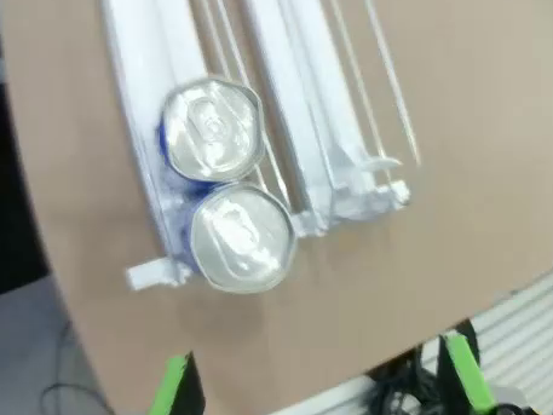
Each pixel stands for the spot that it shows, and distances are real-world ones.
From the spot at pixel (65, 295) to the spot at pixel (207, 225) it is 0.18 meters.
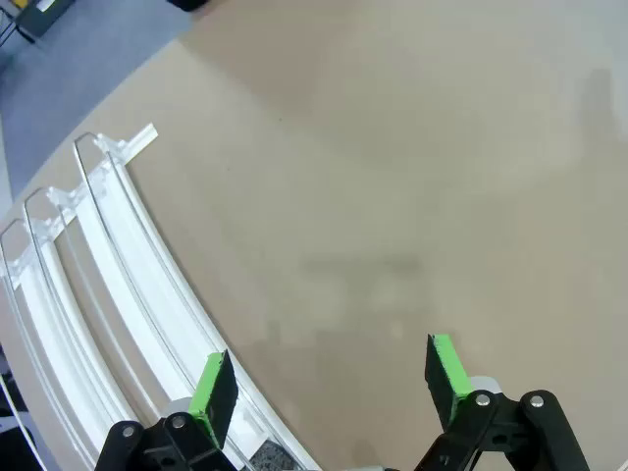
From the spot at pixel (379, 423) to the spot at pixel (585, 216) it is 0.22 meters.
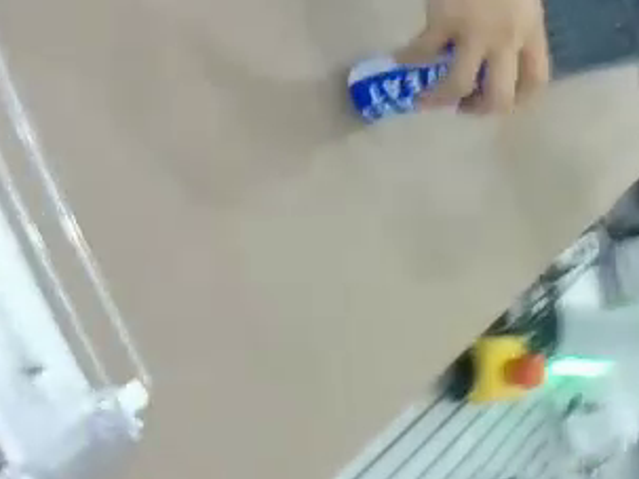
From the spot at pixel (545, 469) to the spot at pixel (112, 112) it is 0.80 meters.
